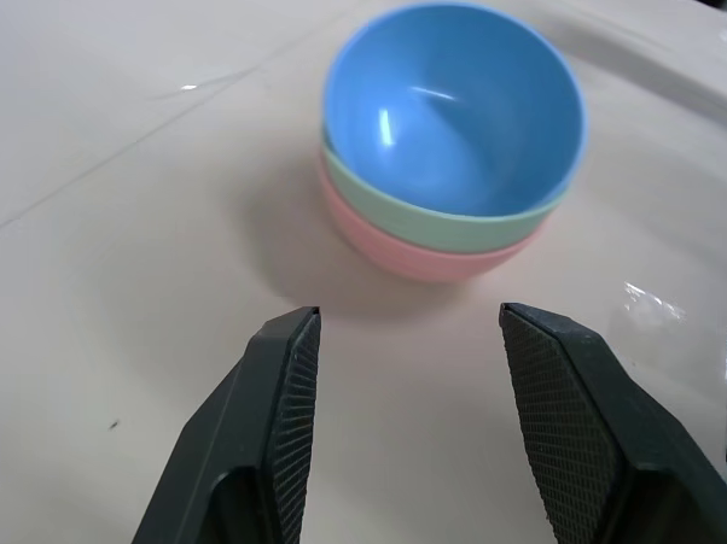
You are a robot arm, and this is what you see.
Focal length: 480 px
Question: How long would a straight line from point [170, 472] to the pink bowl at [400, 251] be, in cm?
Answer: roughly 17.8 cm

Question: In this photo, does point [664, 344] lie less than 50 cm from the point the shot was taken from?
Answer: yep

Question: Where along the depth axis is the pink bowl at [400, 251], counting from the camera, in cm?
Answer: roughly 23.0 cm

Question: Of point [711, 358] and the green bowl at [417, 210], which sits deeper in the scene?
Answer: point [711, 358]

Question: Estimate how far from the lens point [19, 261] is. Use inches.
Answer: roughly 10.0 in

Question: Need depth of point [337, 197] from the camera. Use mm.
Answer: roughly 234 mm

